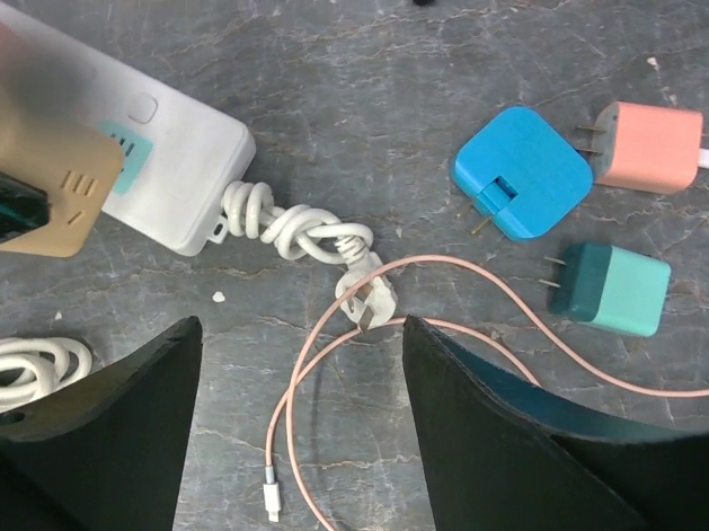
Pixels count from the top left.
For the white power strip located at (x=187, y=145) to end up at the blue plug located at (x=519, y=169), does it shift right or left? right
Does the blue plug come in wider than 0.15 m? no
